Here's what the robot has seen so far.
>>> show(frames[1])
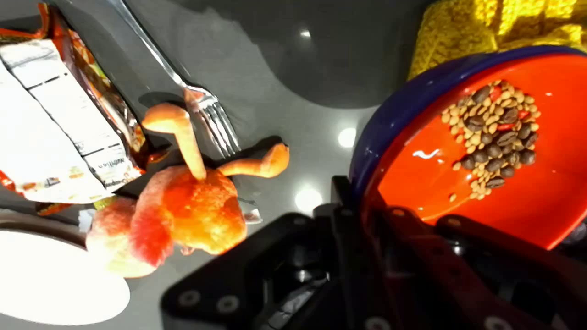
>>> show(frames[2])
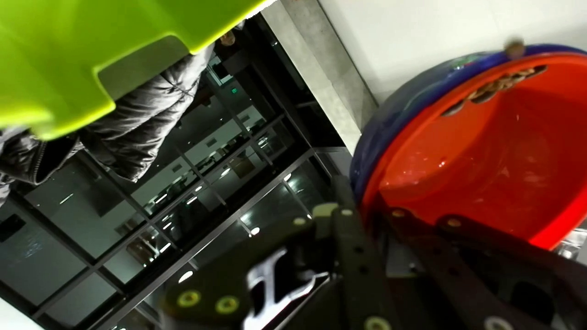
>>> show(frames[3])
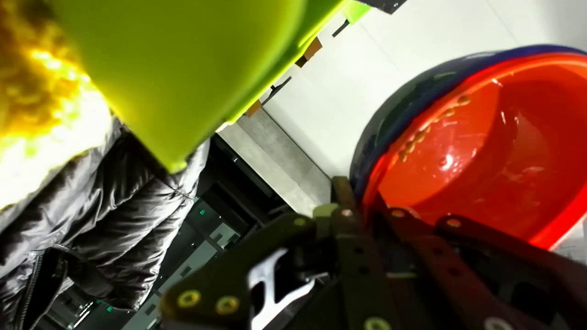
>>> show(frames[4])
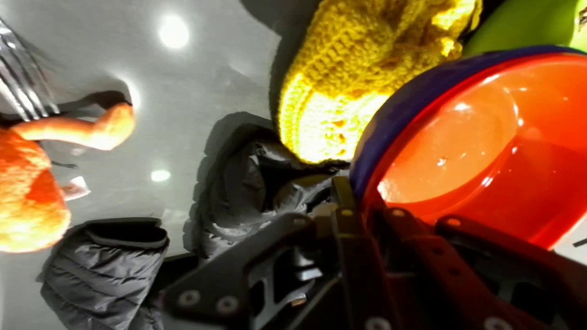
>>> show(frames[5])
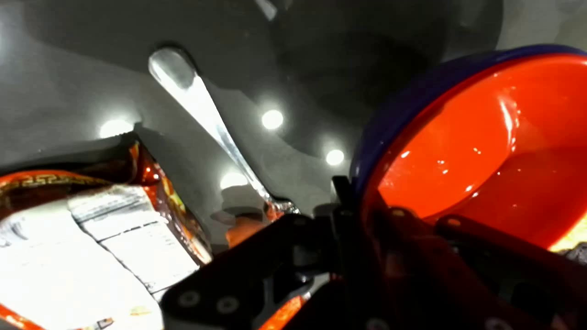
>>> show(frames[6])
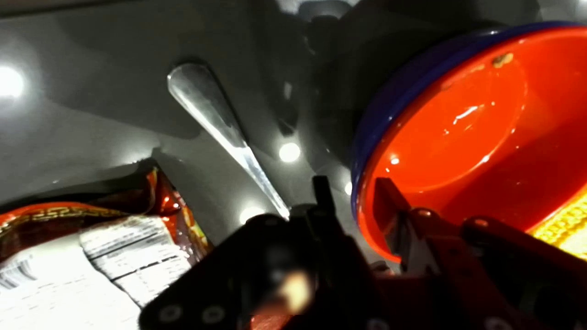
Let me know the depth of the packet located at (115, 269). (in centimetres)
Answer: 17.4 cm
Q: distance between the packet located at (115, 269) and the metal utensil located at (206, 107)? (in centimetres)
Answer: 9.7 cm
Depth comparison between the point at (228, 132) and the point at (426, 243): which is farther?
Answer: the point at (228, 132)
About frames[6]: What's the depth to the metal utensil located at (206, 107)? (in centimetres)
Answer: 16.5 cm
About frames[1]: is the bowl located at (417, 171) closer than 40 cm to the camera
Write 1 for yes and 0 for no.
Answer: 1
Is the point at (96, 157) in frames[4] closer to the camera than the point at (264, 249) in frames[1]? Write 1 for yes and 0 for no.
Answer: 0
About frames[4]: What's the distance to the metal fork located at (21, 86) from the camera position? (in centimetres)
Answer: 20.2 cm
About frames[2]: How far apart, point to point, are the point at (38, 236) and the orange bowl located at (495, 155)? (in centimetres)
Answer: 512.8 cm
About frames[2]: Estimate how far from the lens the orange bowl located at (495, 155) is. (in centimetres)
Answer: 19.8 cm
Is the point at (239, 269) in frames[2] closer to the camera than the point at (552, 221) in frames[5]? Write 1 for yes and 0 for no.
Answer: 1
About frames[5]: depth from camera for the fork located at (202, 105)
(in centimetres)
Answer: 18.9 cm
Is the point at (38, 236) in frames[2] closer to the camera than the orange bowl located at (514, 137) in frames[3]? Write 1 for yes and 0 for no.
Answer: 0
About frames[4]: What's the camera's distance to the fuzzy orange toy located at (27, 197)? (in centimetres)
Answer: 21.1 cm
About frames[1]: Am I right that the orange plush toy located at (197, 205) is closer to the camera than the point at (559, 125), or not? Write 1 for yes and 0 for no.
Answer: 0
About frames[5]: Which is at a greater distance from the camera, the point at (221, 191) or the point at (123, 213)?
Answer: the point at (221, 191)
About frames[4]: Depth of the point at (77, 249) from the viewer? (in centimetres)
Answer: 36.1 cm
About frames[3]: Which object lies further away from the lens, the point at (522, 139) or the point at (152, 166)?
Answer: the point at (152, 166)
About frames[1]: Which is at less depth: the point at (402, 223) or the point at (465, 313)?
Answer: the point at (465, 313)
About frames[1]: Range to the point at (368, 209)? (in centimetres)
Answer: 13.5 cm
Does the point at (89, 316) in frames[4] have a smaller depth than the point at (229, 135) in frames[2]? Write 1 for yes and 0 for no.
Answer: 1
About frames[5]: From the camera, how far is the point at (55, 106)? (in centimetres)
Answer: 17.2 cm
